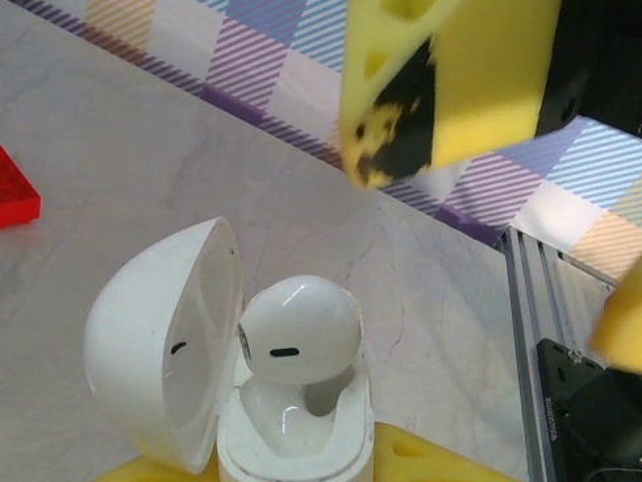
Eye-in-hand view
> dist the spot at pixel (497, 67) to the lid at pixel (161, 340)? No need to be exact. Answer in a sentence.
The straight-line distance between the spot at pixel (497, 67) and the lid at pixel (161, 340) is 8cm.
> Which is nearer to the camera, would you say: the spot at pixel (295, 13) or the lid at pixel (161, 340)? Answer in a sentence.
From the camera's viewpoint, the closer of the spot at pixel (295, 13) and the lid at pixel (161, 340) is the lid at pixel (161, 340).
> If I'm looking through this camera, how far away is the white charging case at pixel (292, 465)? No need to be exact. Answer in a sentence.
The white charging case at pixel (292, 465) lies at roughly 6cm from the camera.
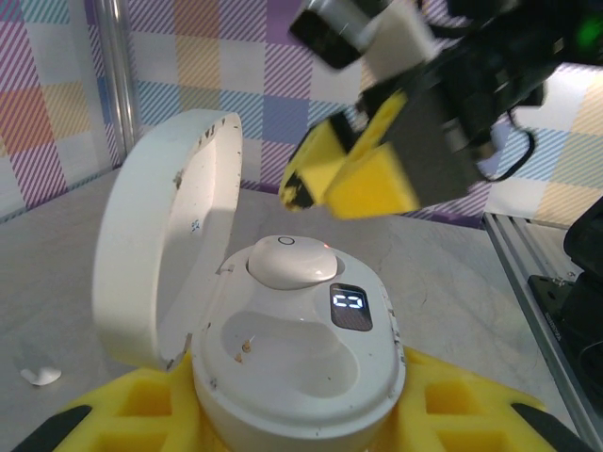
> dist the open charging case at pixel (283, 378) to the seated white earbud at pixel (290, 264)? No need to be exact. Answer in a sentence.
The straight-line distance between the open charging case at pixel (283, 378) and the seated white earbud at pixel (290, 264) is 3cm.
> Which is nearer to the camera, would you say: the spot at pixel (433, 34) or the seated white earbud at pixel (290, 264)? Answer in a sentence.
From the camera's viewpoint, the closer of the spot at pixel (433, 34) and the seated white earbud at pixel (290, 264) is the seated white earbud at pixel (290, 264).
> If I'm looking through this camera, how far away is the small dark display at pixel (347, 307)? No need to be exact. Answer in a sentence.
The small dark display at pixel (347, 307) lies at roughly 8cm from the camera.
